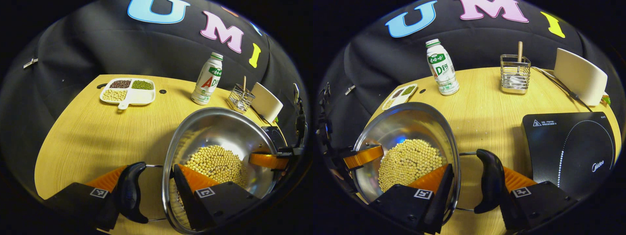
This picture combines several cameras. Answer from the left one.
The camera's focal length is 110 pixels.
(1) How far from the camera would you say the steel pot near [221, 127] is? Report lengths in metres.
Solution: 0.202
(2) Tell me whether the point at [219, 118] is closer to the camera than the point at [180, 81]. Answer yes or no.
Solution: Yes.
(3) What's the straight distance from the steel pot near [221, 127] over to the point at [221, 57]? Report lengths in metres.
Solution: 0.229
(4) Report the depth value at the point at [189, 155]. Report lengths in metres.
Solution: 0.177
